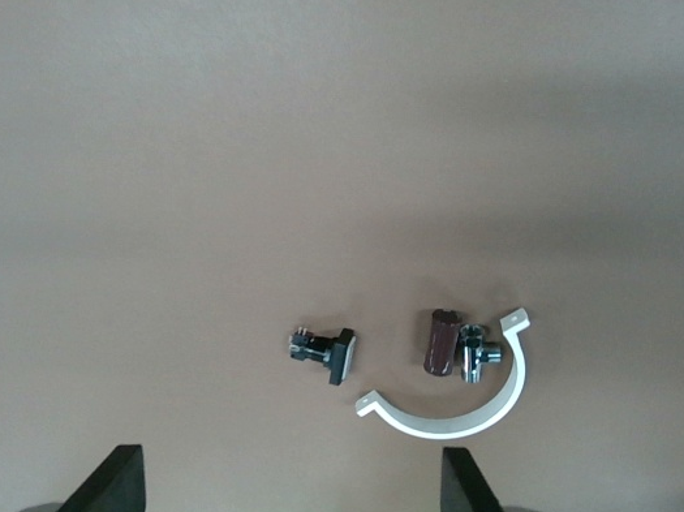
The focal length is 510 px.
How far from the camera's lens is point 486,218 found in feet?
1.52

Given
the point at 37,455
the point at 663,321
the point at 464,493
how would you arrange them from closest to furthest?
the point at 464,493 < the point at 663,321 < the point at 37,455

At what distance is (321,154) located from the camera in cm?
45.4

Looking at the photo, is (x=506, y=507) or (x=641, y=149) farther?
(x=506, y=507)

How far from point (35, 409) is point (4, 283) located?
169 millimetres

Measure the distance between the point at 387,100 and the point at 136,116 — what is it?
0.22 meters

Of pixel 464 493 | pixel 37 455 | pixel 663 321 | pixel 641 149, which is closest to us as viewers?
pixel 464 493

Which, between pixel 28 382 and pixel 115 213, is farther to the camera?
pixel 28 382

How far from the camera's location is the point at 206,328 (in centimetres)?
52.8

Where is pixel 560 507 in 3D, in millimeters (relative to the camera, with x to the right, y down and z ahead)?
(254, 292, 575)

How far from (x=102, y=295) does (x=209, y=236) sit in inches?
5.61

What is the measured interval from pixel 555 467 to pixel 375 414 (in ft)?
0.69

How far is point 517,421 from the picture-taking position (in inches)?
21.15

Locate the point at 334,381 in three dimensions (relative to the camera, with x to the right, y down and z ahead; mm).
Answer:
(-8, 127, 506)

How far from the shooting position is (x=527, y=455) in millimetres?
553

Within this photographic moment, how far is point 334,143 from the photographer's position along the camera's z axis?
1.476 ft

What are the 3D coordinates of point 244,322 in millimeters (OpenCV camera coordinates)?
(-102, 70, 522)

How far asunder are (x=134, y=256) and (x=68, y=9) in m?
0.22

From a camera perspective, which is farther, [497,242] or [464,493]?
[497,242]

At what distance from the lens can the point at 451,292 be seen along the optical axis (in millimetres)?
491

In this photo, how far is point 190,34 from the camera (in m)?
0.43

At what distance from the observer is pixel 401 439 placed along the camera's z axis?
1.834 ft

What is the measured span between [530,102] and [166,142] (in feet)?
1.04
